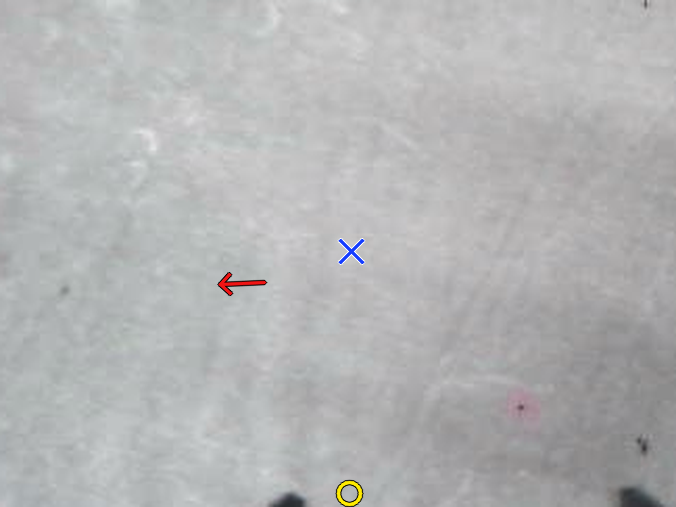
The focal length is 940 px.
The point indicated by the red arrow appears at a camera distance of 31.6cm.
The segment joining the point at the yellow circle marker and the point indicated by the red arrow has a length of 8.2cm.
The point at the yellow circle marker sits 28.1cm from the camera.
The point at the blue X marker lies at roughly 30.9cm from the camera.
